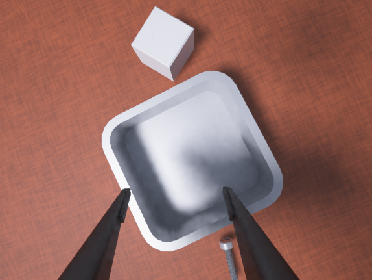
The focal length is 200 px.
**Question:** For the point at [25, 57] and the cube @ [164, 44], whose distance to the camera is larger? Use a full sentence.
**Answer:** Checking the point at [25, 57] against the cube @ [164, 44], the farther from the camera turns out to be the point at [25, 57].

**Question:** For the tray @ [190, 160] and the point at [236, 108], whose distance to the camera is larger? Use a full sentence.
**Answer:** Checking the tray @ [190, 160] against the point at [236, 108], the farther from the camera turns out to be the tray @ [190, 160].

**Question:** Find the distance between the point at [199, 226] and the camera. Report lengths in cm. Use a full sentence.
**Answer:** The point at [199, 226] lies at roughly 14.8 cm from the camera.

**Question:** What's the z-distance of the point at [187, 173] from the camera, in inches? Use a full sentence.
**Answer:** The point at [187, 173] lies at roughly 7.0 in from the camera.

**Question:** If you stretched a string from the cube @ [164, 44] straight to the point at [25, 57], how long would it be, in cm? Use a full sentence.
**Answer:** Taking depth into account, the cube @ [164, 44] and the point at [25, 57] are 14.6 cm apart.

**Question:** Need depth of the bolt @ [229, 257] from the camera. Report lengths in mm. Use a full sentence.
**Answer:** The bolt @ [229, 257] has a depth from the camera of 170 mm.

